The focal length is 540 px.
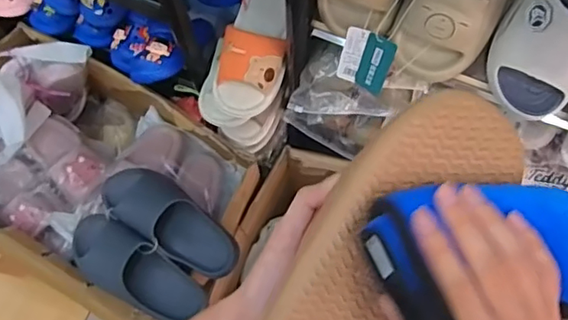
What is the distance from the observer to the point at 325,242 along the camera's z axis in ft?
1.141

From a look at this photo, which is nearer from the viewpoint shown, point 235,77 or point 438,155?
point 438,155

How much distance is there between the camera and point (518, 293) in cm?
31.7

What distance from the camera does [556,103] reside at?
2.352 feet

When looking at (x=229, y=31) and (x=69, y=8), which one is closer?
(x=229, y=31)

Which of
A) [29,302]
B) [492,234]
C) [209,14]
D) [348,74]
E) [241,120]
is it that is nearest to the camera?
[492,234]

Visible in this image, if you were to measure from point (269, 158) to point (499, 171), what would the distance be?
2.599 ft

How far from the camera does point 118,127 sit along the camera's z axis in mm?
1311

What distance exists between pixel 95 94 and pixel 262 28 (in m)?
0.547

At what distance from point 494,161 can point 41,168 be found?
99.5cm

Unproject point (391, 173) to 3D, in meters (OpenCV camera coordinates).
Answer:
(0.068, 0.008, 0.344)

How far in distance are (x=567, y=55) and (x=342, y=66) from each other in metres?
0.300

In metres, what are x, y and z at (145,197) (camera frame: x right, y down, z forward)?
(-0.241, 0.065, 0.948)

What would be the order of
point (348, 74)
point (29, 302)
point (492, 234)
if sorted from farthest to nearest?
point (29, 302) → point (348, 74) → point (492, 234)

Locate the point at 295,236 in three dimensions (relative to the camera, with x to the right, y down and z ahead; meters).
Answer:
(0.008, 0.055, 0.391)

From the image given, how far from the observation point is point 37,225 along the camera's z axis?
1.047 meters

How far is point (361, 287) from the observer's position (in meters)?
0.362

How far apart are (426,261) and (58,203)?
0.950 metres

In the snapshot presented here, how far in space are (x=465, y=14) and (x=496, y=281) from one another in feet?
1.457

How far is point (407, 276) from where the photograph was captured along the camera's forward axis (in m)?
0.315

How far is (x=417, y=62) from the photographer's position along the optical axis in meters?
0.750

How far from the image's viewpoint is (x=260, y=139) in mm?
1079

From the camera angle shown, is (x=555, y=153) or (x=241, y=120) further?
(x=241, y=120)
